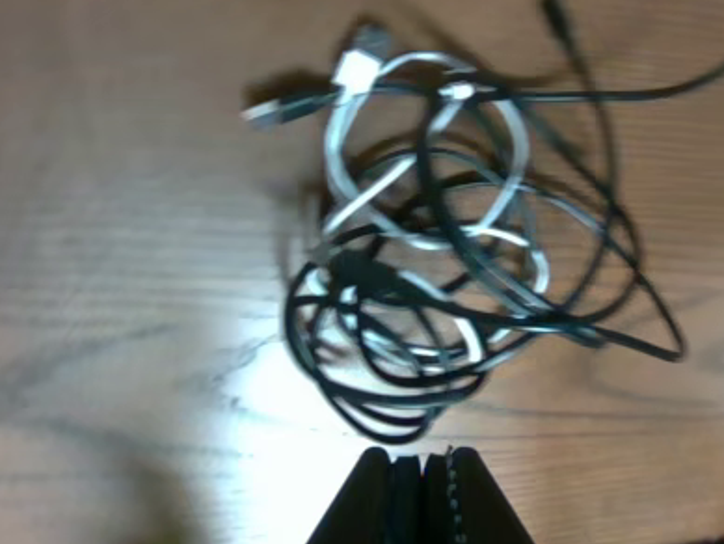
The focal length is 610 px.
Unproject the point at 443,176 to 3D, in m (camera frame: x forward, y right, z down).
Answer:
(0.289, 0.040, -0.046)

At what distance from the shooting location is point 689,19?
28.4 centimetres

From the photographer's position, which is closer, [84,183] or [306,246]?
[84,183]

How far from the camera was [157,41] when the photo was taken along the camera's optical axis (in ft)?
0.812

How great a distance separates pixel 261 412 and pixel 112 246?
4.28 inches

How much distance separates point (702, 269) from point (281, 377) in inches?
9.75

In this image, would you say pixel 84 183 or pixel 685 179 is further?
pixel 685 179

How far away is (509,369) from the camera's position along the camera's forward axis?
1.101ft

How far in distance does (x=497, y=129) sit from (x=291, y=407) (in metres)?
0.174

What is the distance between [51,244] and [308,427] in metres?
0.149

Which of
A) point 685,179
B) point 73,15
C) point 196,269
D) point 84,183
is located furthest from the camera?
point 685,179

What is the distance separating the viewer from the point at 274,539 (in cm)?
34.4

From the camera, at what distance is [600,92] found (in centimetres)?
28.7

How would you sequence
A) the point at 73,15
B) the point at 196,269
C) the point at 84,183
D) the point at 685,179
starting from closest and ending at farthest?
the point at 73,15, the point at 84,183, the point at 196,269, the point at 685,179

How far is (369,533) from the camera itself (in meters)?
0.067

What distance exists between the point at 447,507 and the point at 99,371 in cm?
25.4

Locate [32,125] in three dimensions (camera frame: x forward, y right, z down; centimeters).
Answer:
(25.0, -12.9, -5.8)

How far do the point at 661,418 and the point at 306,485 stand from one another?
0.227m

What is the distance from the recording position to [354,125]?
27.3 centimetres

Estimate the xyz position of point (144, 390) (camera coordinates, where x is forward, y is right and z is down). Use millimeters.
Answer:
(298, -102, 56)

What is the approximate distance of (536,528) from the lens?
0.384 m

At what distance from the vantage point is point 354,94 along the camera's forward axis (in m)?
0.258

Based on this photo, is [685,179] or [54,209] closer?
[54,209]
